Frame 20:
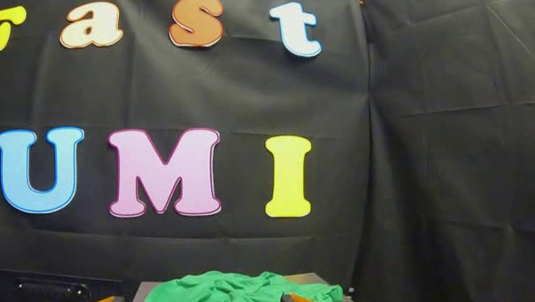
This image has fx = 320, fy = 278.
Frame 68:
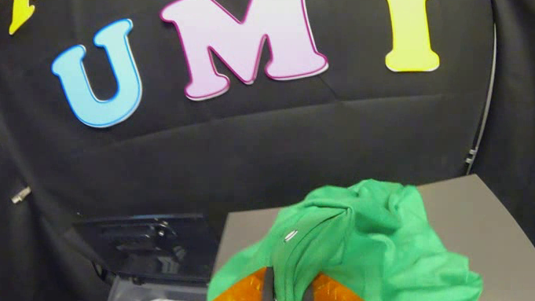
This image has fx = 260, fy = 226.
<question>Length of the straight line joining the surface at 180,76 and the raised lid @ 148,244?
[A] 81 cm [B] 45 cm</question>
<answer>[B] 45 cm</answer>
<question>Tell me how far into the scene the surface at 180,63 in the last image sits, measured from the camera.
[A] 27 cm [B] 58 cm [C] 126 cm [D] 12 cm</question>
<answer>[B] 58 cm</answer>
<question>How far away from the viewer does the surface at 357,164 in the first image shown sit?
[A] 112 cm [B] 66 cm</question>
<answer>[A] 112 cm</answer>
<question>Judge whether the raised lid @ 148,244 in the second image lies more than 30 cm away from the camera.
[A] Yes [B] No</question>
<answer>[A] Yes</answer>
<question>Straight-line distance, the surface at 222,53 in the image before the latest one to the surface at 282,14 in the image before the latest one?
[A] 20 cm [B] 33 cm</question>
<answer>[B] 33 cm</answer>
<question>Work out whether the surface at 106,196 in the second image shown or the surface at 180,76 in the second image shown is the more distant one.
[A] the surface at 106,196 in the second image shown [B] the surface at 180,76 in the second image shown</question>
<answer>[A] the surface at 106,196 in the second image shown</answer>
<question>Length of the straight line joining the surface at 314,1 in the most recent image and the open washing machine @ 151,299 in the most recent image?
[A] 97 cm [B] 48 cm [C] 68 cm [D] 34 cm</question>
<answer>[A] 97 cm</answer>
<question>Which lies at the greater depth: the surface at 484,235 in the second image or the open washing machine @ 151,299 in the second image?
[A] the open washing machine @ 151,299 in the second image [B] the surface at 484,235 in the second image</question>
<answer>[A] the open washing machine @ 151,299 in the second image</answer>
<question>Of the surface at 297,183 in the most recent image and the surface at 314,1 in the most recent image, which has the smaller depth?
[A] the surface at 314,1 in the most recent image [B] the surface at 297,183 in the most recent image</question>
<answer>[A] the surface at 314,1 in the most recent image</answer>
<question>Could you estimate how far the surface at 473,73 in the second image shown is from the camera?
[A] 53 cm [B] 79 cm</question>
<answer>[A] 53 cm</answer>
